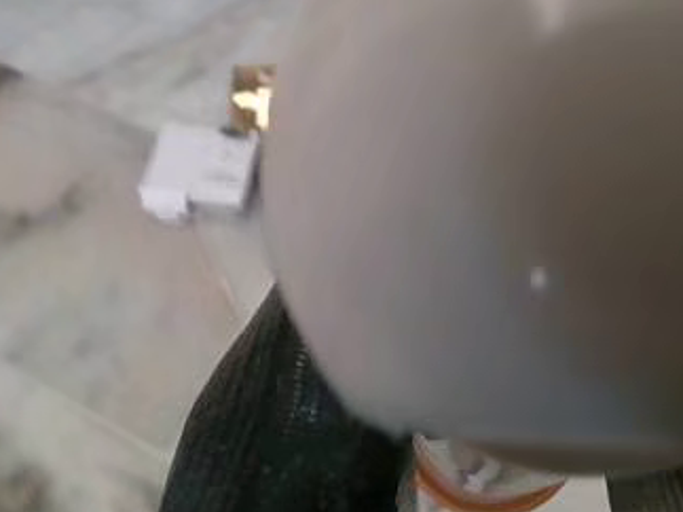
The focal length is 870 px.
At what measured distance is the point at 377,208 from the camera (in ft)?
0.215

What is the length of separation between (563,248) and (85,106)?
1.082 meters

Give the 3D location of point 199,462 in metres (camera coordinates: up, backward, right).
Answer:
(-0.015, -0.067, -0.010)

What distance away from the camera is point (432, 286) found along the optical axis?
65 mm

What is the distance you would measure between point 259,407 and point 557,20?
36 mm

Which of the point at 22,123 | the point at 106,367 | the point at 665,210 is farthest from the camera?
the point at 22,123

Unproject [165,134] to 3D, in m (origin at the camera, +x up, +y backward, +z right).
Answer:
(0.141, -1.016, -0.200)

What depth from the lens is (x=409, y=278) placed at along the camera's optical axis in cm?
6.6

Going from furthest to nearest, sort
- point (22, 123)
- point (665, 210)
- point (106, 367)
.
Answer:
1. point (22, 123)
2. point (106, 367)
3. point (665, 210)

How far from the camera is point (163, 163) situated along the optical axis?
3.247ft

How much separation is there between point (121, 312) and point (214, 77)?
35.2 centimetres

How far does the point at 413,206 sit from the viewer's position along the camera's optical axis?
2.50 inches

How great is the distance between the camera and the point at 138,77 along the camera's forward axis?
1112 mm

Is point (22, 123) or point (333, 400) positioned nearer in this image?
point (333, 400)

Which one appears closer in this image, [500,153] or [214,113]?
[500,153]

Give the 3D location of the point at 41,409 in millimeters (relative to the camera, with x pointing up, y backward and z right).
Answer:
(-140, -861, -276)

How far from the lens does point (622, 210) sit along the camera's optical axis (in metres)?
0.059

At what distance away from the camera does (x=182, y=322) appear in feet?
2.978

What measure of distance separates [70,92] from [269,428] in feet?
3.602

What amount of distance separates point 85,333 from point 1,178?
0.764ft

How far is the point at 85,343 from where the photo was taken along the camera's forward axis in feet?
2.942

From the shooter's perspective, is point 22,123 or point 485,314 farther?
point 22,123

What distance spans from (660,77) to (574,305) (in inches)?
0.69
